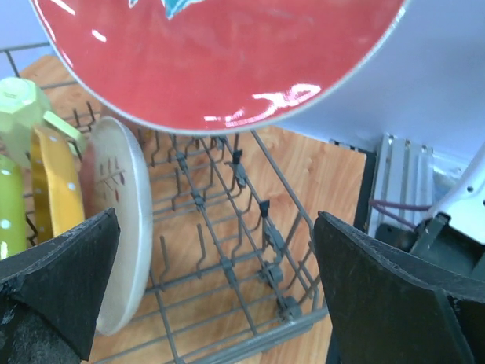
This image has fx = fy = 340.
- In relation to the lime-green plate located at 4,187, is the dish rack located at 233,300 right or left in the image?
- Right
- On screen, relative to the dish rack located at 233,300, is the lime-green plate located at 4,187 up or down?
- Up
- Would a robot that picked up the lime-green plate located at 4,187 and carried it to the dish rack located at 233,300 need to move it farther from the camera or closer to the camera?
- Farther
